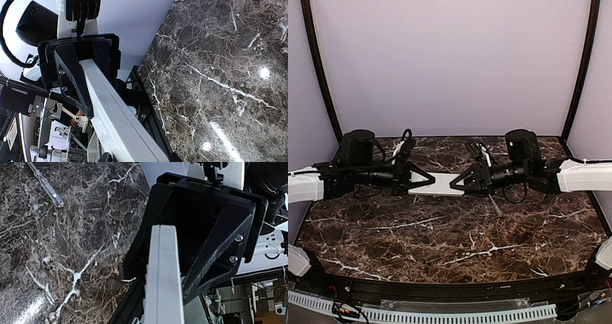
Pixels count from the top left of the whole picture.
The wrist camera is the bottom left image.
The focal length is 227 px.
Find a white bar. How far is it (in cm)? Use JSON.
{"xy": [161, 314], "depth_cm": 8.1}
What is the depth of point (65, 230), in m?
0.356
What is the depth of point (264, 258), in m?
0.764
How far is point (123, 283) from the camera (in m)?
0.469
